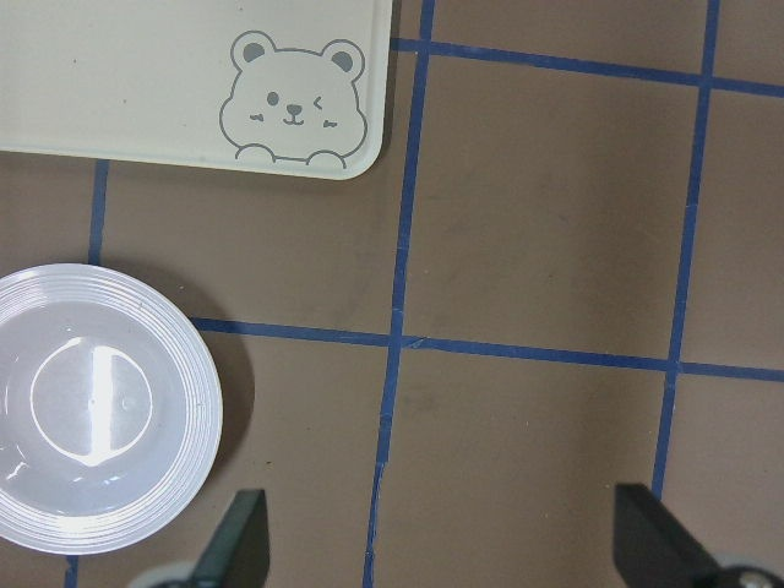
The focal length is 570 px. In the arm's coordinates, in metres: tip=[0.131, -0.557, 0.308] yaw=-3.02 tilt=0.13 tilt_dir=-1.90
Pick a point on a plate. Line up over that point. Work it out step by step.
Plate: at (113, 409)
Going straight down, the gripper lands at: (389, 367)
Error right in the image ≈ -0.223 m
Error up in the image ≈ -0.028 m
Image right, in the arm's axes = (cos(yaw), sin(yaw)) = (cos(-3.02), sin(-3.02)) = (-0.993, -0.121)
Image up, in the arm's axes = (-sin(yaw), cos(yaw)) = (0.121, -0.993)
Move = error right × image right + error up × image up = -0.223 × (-0.993, -0.121) + (-0.028) × (0.121, -0.993) = (0.218, 0.055) m
Target = tip + move = (0.131, -0.557) + (0.218, 0.055) = (0.349, -0.502) m
Distance to move = √(0.218² + 0.055²) = 0.225 m
Lined up before moving (within 0.02 m)? 0.225 ≥ 0.02, so no
